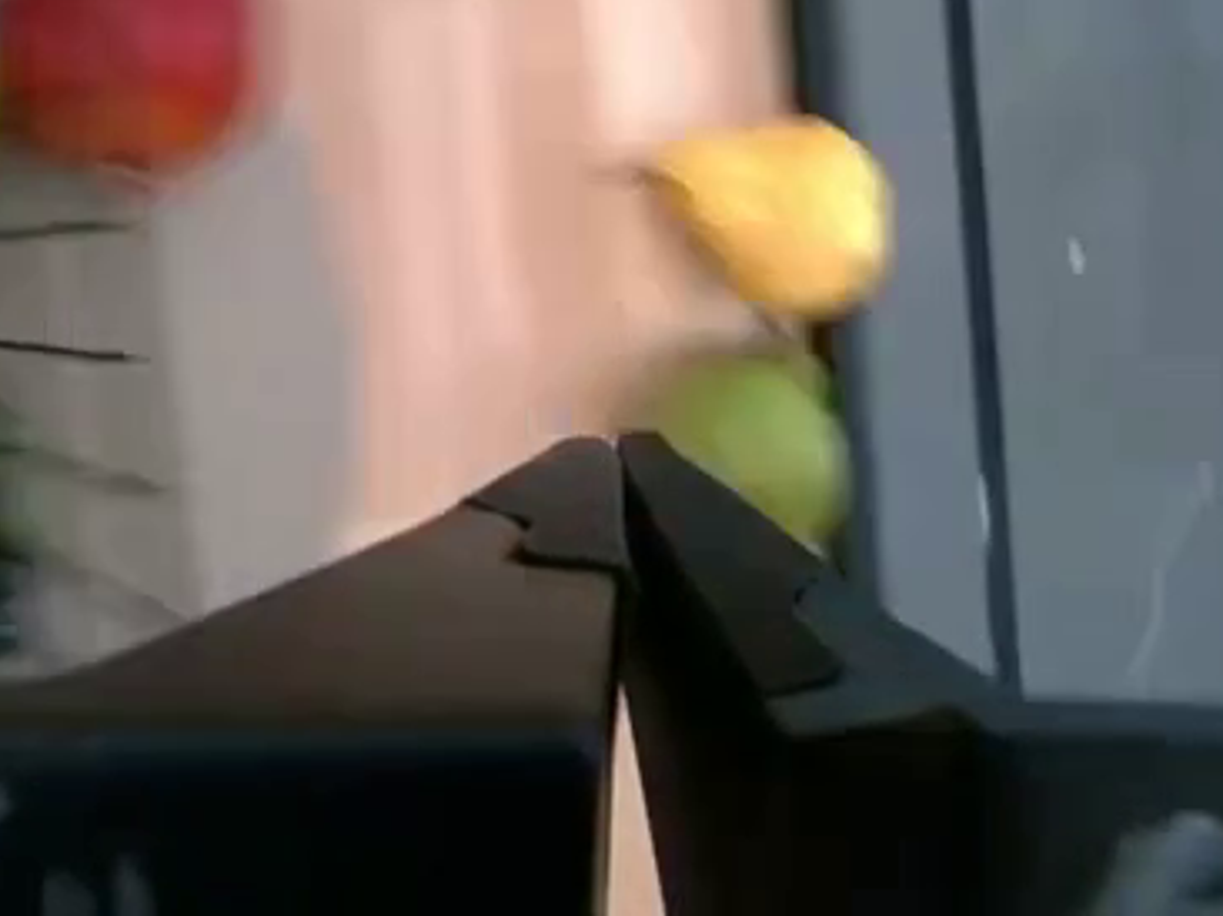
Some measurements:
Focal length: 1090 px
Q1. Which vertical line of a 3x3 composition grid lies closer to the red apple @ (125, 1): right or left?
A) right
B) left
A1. B

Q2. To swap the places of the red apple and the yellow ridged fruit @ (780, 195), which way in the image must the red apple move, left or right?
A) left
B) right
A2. B

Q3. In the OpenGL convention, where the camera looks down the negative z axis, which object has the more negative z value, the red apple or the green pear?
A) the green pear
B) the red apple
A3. A

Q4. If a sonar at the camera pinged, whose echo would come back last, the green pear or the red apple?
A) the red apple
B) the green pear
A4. B

